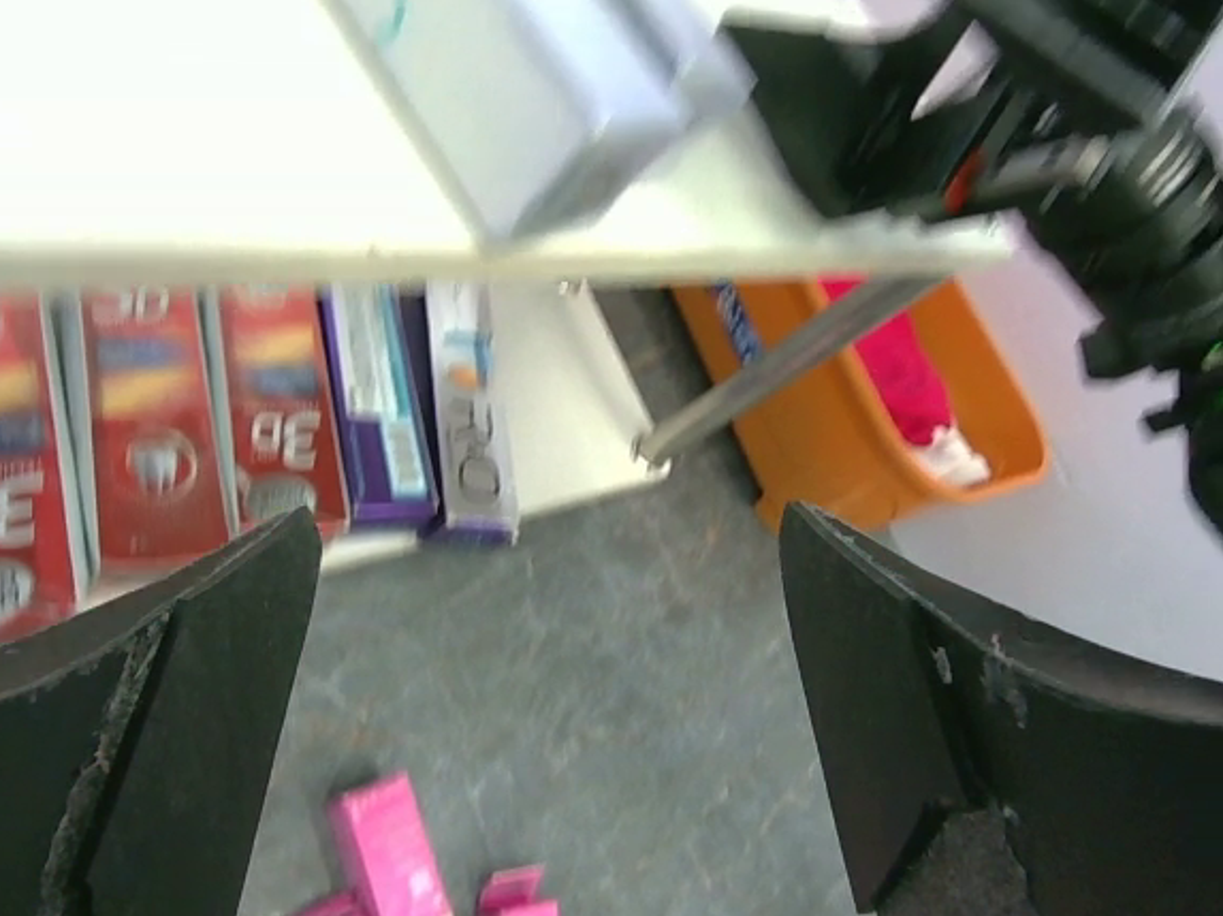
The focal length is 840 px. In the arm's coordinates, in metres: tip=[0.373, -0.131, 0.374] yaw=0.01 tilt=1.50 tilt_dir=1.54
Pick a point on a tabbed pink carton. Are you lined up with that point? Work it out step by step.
Tabbed pink carton: at (389, 867)
Going straight down, the gripper lands at: (157, 827)
Error right in the picture ≈ 0.110 m
Error up in the picture ≈ -0.014 m
Picture right, in the arm's axes = (cos(yaw), sin(yaw)) = (cos(0.01), sin(0.01)) = (1.000, 0.010)
Picture up, in the arm's axes = (-sin(yaw), cos(yaw)) = (-0.010, 1.000)
Move = error right × picture right + error up × picture up = 0.110 × (1.000, 0.010) + (-0.014) × (-0.010, 1.000) = (0.110, -0.013) m
Goal = tip + move = (0.373, -0.131) + (0.110, -0.013) = (0.483, -0.144) m
Distance to move = √(0.110² + (-0.013)²) = 0.111 m
Lined up (within 0.02 m)? 0.111 ≥ 0.02, so no
